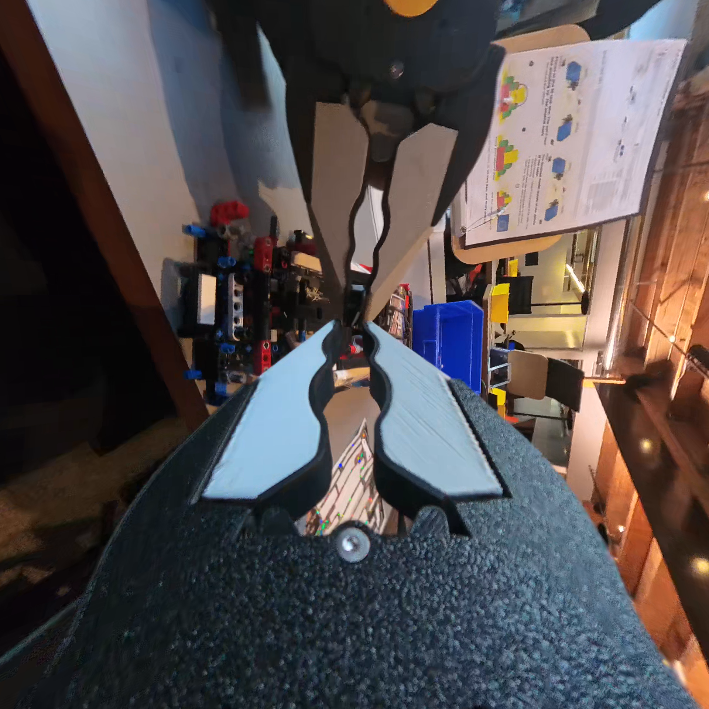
Input: how far apart the point at (383,480) and the point at (112,498)
(Unit: centimeters) Round it.
Output: 93 cm
Input: Tell me the distance from the viewpoint to the point at (91,398). (Unit: centimeters) Round it.
Output: 20 cm
Input: Distance of the point at (168,2) from the lens, in centimeters? Round it.
Output: 15 cm
